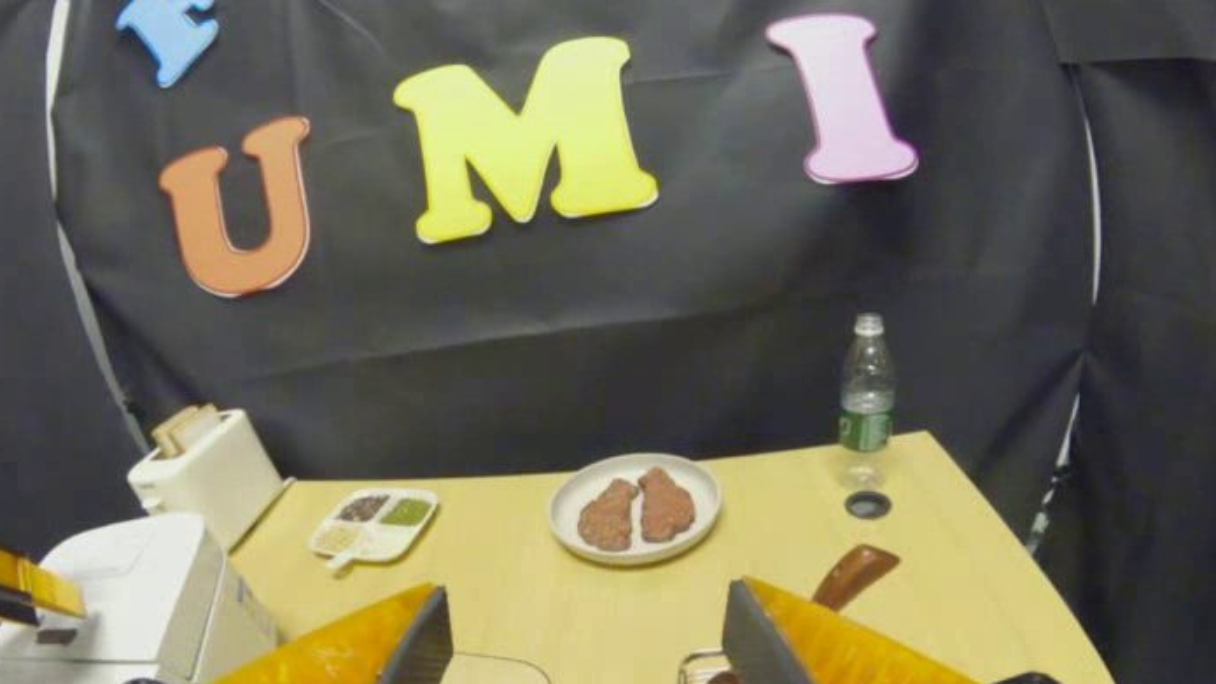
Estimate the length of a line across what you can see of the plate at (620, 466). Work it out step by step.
Actual size: about 19.9 cm
Edges: (550, 509), (719, 509)
Apparent size = 719 - 550 = 169 px
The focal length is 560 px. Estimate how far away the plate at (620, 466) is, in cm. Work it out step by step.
Distance from the camera = focal length * actual size / apparent size = 560 * 19.9 / 169 = 65.9 cm
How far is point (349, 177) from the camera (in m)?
0.753
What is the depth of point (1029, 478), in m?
0.774
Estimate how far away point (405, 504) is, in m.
0.715
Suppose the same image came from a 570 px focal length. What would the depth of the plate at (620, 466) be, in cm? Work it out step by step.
Distance from the camera = focal length * actual size / apparent size = 570 * 19.9 / 169 = 67.1 cm
